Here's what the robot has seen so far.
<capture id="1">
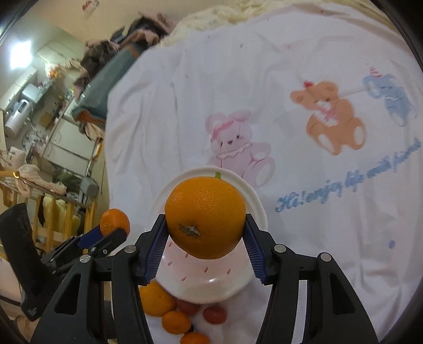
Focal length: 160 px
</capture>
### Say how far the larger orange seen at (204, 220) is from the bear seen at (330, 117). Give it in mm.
223

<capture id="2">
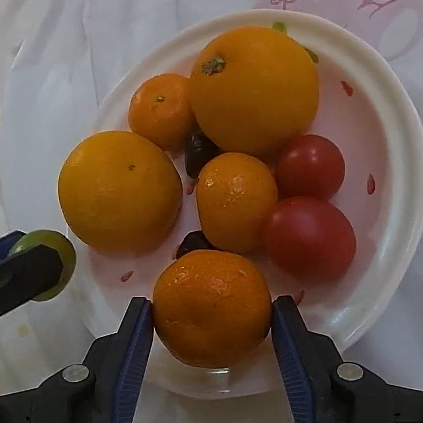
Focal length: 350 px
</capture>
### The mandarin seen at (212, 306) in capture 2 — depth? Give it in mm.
107

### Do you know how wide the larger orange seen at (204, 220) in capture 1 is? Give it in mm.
54

